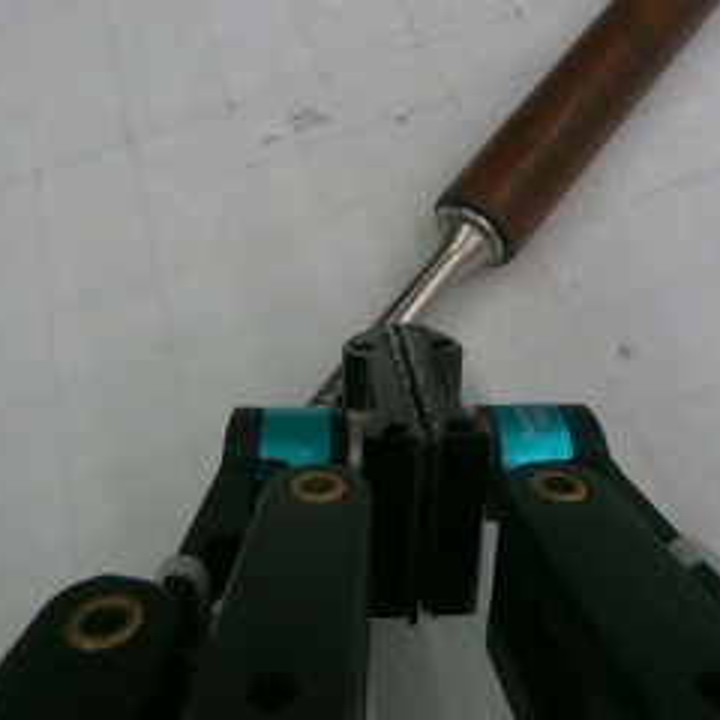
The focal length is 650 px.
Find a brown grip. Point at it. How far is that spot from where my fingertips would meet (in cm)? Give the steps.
Where the fingertips would meet: at (380, 397), depth: about 11.2 cm
Brown grip: at (514, 184), depth: about 11.4 cm
Ahead = object depth - fingertip depth = 11.4 - 11.2 = 0.2 cm
Right of the fingertips: about 2.4 cm
Down from the fingertips: about -3.7 cm
Total distance = sqrt(ahead^2 + right^2 + down^2) = sqrt(0.2^2 + 2.4^2 + (-3.7)^2) = 4.4 cm
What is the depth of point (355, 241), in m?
0.13
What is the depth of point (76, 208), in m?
0.14
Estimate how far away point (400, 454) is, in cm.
7.4
